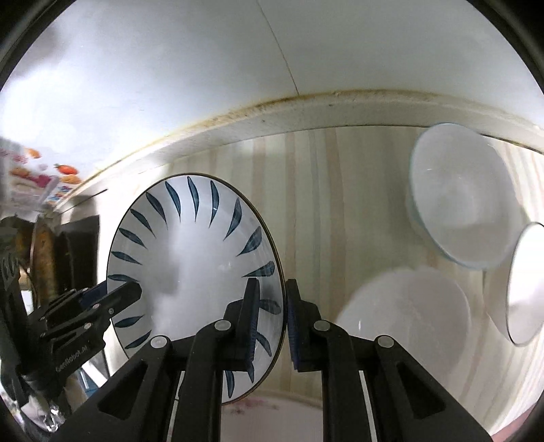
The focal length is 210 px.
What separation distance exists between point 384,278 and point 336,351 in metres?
0.139

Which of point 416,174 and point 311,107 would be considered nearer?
point 416,174

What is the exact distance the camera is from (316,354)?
0.212 ft

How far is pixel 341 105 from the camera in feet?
0.555

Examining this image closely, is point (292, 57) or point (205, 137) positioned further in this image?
point (205, 137)

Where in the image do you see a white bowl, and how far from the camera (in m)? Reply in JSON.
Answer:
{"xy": [408, 306], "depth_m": 0.159}

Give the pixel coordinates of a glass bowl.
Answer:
(462,197)

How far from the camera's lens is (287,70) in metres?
0.137

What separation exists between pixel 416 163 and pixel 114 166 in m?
0.406

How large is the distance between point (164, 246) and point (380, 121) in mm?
243

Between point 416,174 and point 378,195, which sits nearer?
point 416,174

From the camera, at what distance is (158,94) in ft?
0.488

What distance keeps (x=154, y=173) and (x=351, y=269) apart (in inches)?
11.94

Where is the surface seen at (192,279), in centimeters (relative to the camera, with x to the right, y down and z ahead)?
(-6.5, 3.9, 15.6)

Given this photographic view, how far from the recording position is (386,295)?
0.553ft

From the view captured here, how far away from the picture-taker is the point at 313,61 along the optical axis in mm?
126

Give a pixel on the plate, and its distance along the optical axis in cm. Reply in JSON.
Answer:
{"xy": [194, 258], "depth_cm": 15.7}

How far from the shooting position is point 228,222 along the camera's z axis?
145 millimetres

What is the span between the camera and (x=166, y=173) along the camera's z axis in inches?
10.93

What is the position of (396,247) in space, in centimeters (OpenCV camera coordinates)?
(11.4, 1.6, 17.3)
